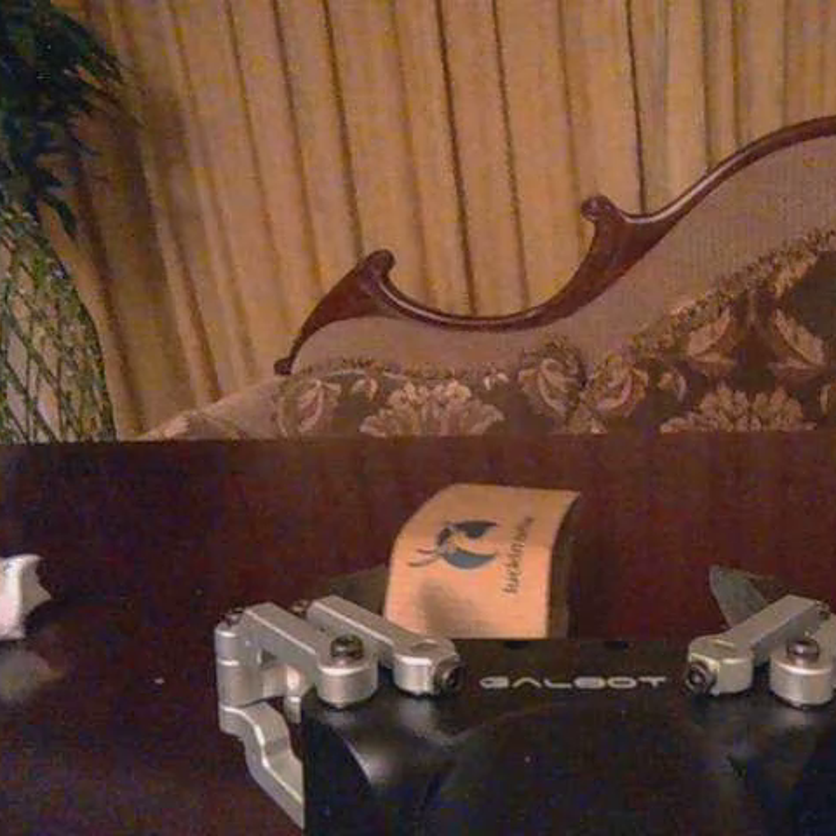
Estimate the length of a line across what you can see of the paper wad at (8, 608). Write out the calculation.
True size: about 3.6 cm
Endpoints: (8, 558), (8, 641)
Size in the image = 641 - 558 = 83 px
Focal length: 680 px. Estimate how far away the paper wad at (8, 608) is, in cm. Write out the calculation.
Depth = focal length * true size / size in the image = 680 * 3.6 / 83 = 29.5 cm
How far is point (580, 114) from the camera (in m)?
1.980
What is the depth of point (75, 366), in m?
1.957
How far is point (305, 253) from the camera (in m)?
2.326
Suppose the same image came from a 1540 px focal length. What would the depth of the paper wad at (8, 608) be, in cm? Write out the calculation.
Depth = focal length * true size / size in the image = 1540 * 3.6 / 83 = 66.8 cm
